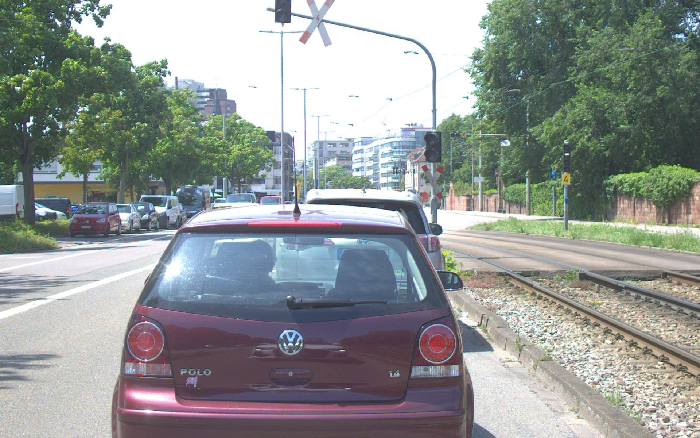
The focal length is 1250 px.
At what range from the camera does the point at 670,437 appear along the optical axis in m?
7.94

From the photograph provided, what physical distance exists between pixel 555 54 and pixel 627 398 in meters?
69.6

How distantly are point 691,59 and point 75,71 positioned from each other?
33.8 meters

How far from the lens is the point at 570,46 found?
244 feet

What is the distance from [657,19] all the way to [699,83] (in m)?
3.96

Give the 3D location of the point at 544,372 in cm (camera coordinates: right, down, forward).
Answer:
(175, 139, 1109)

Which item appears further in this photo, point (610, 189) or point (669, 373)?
point (610, 189)

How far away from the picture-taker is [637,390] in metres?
10.2

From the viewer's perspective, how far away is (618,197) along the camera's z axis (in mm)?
68484

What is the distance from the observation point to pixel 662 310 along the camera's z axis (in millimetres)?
17524

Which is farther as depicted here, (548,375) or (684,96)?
(684,96)

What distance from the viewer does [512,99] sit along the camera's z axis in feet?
247

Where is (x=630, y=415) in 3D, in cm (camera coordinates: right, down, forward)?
(195, 137, 861)

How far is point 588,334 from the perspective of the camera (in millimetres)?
14313

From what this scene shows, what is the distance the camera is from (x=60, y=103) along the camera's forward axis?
170 feet

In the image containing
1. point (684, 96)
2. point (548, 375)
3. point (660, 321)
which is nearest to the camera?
point (548, 375)

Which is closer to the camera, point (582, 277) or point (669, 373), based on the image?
point (669, 373)

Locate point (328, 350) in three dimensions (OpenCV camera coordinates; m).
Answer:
(-0.08, 0.56, 5.19)

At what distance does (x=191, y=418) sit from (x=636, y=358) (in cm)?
776

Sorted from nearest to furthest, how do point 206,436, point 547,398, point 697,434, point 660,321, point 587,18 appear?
point 206,436 → point 697,434 → point 547,398 → point 660,321 → point 587,18

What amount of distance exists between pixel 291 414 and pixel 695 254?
2627 centimetres

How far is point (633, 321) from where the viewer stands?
15951 millimetres

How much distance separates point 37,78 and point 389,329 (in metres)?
43.8
